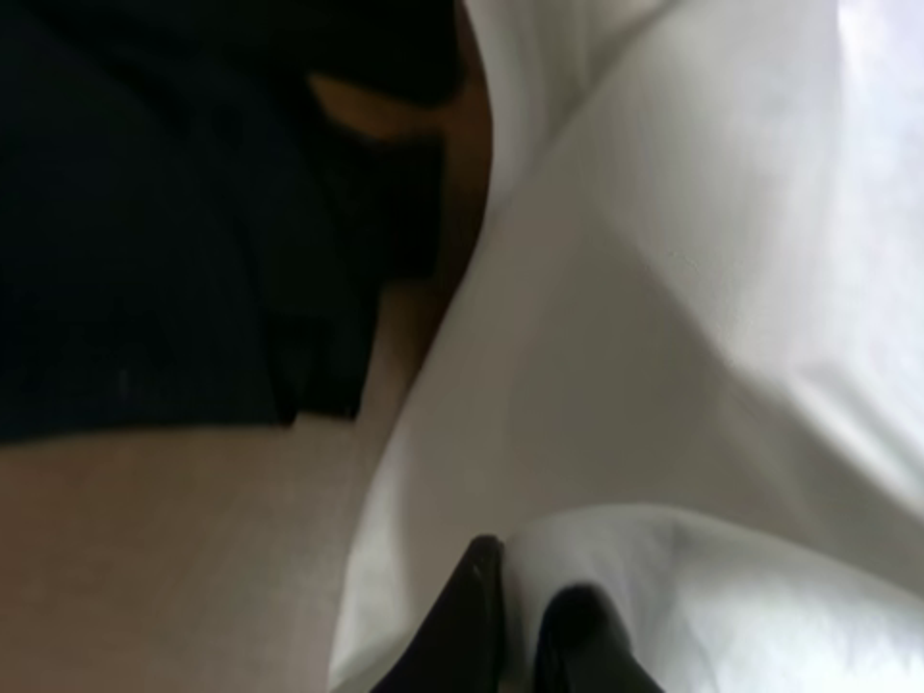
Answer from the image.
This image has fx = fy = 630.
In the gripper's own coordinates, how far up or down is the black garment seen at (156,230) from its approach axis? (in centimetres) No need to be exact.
up 3
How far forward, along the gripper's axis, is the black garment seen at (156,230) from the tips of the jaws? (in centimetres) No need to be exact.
9
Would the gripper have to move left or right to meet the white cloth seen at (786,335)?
right
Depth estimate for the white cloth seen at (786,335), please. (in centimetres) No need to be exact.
22
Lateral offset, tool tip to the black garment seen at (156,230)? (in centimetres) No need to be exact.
left 10
